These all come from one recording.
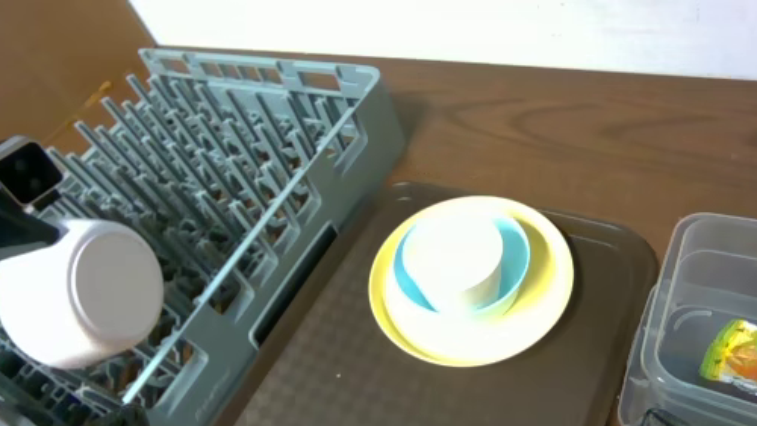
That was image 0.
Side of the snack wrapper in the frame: right.
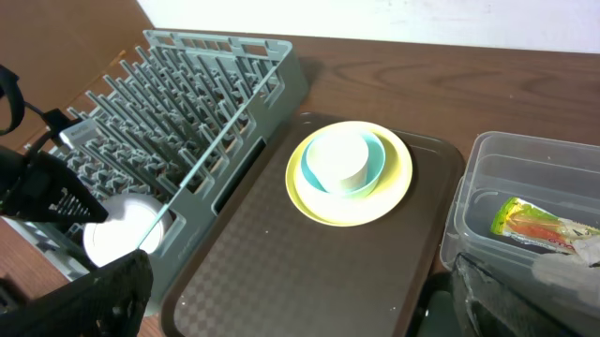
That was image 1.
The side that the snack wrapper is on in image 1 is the right.
